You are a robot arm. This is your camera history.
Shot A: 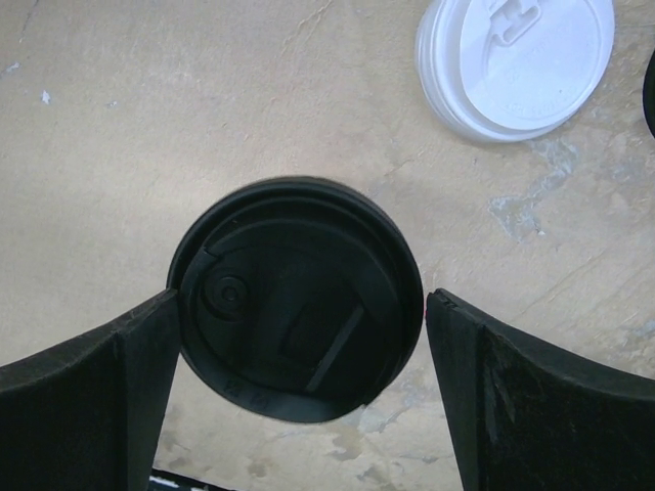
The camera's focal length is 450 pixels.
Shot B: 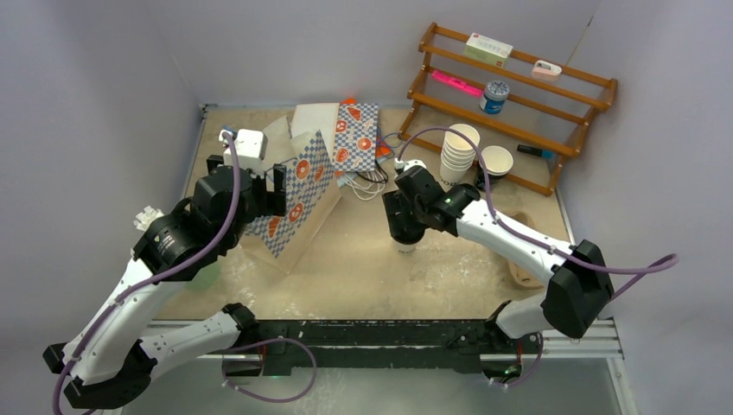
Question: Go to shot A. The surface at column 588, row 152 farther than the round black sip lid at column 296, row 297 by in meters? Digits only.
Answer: 0.110

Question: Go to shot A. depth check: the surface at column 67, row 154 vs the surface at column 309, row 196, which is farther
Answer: surface at column 67, row 154

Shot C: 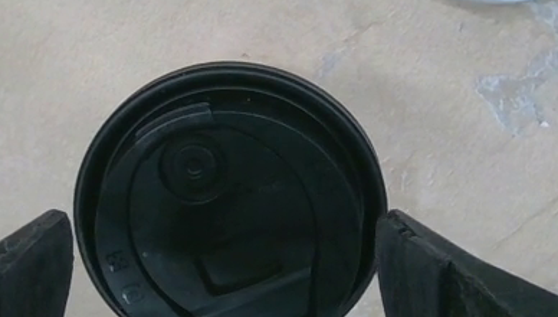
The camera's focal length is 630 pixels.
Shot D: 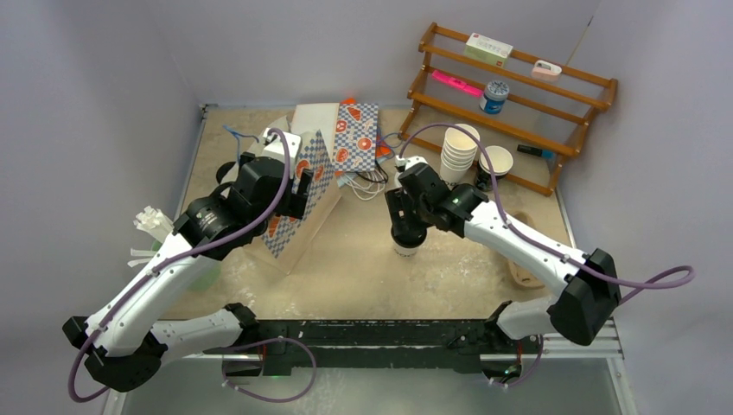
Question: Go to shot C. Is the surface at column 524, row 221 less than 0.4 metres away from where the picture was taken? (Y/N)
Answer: Y

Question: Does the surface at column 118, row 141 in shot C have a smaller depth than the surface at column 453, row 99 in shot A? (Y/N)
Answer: Y

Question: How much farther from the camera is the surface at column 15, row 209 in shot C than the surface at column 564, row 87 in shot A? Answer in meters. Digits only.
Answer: 0.075

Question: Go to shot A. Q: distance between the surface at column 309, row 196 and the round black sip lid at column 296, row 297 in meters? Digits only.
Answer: 0.031

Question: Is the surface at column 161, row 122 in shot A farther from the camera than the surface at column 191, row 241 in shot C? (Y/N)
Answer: Y

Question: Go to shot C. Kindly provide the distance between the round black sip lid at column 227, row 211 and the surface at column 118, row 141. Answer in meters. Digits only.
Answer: 0.033

